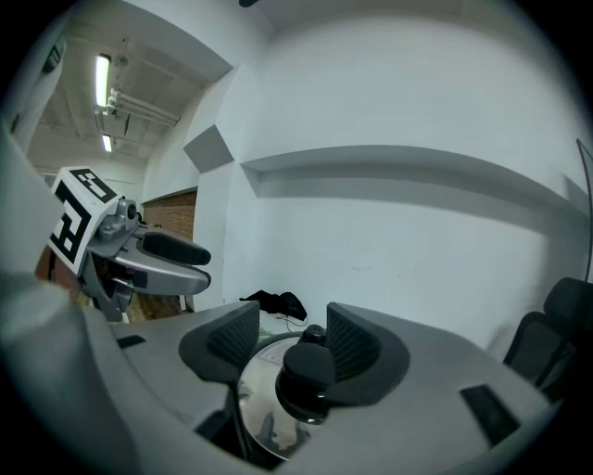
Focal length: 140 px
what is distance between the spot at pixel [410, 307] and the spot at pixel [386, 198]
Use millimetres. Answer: approximately 453 millimeters
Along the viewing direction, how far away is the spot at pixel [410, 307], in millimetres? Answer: approximately 430 millimeters
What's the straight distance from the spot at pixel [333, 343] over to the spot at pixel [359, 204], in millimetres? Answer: approximately 557 millimeters
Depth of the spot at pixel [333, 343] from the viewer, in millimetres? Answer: approximately 79 millimeters
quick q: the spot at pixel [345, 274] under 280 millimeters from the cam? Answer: no
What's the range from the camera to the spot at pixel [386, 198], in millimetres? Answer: approximately 490 millimeters
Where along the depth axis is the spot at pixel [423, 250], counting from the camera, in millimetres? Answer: approximately 422 millimeters
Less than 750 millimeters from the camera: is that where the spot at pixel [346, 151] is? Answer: yes
